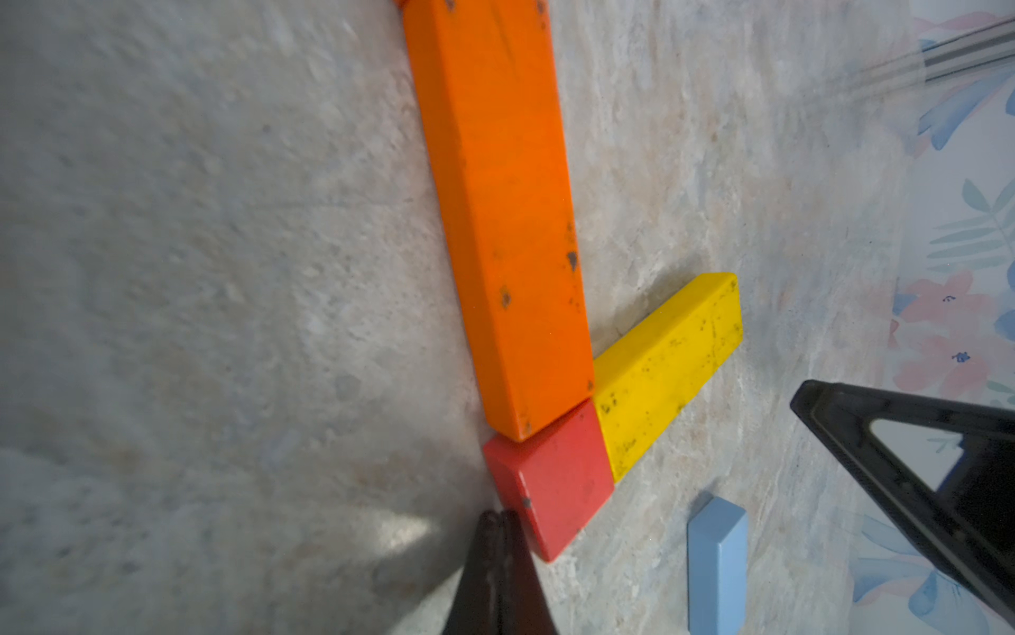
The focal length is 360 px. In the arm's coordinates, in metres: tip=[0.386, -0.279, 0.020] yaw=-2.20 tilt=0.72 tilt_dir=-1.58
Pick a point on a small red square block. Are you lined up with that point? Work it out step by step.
Small red square block: pixel (551, 472)
Where the gripper would land if lowered vertically: (491, 516)
Gap right in the picture ≈ 0.008 m
Gap up in the picture ≈ 0.016 m
Picture right, in the arm's axes = (cos(yaw), sin(yaw)) = (cos(-2.20), sin(-2.20)) = (-0.589, -0.808)
Picture up, in the arm's axes = (-sin(yaw), cos(yaw)) = (0.808, -0.589)
Move = gap right × picture right + gap up × picture up = 0.008 × (-0.589, -0.808) + 0.016 × (0.808, -0.589) = (0.008, -0.016) m
Goal = tip + move = (0.386, -0.279) + (0.008, -0.016) = (0.394, -0.295) m
Distance to move = √(0.008² + (-0.016)²) = 0.018 m
Lined up (within 0.02 m)? 0.018 < 0.02, so yes
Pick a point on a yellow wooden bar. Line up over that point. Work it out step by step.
Yellow wooden bar: pixel (657, 366)
Where the gripper would land if lowered vertically: (491, 516)
Gap right in the picture ≈ 0.054 m
Gap up in the picture ≈ 0.035 m
Picture right, in the arm's axes = (cos(yaw), sin(yaw)) = (cos(-2.20), sin(-2.20)) = (-0.589, -0.808)
Picture up, in the arm's axes = (-sin(yaw), cos(yaw)) = (0.808, -0.589)
Move = gap right × picture right + gap up × picture up = 0.054 × (-0.589, -0.808) + 0.035 × (0.808, -0.589) = (-0.004, -0.064) m
Goal = tip + move = (0.386, -0.279) + (-0.004, -0.064) = (0.382, -0.343) m
Distance to move = √((-0.004)² + (-0.064)²) = 0.064 m
Lined up to begin with (within 0.02 m)? 0.064 ≥ 0.02, so no
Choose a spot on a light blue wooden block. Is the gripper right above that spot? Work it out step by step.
Light blue wooden block: pixel (717, 530)
Where the gripper would land if lowered vertically: (491, 516)
Gap right in the picture ≈ 0.119 m
Gap up in the picture ≈ -0.045 m
Picture right, in the arm's axes = (cos(yaw), sin(yaw)) = (cos(-2.20), sin(-2.20)) = (-0.589, -0.808)
Picture up, in the arm's axes = (-sin(yaw), cos(yaw)) = (0.808, -0.589)
Move = gap right × picture right + gap up × picture up = 0.119 × (-0.589, -0.808) + (-0.045) × (0.808, -0.589) = (-0.106, -0.070) m
Goal = tip + move = (0.386, -0.279) + (-0.106, -0.070) = (0.280, -0.349) m
Distance to move = √((-0.106)² + (-0.070)²) = 0.127 m
Lined up (within 0.02 m)? 0.127 ≥ 0.02, so no
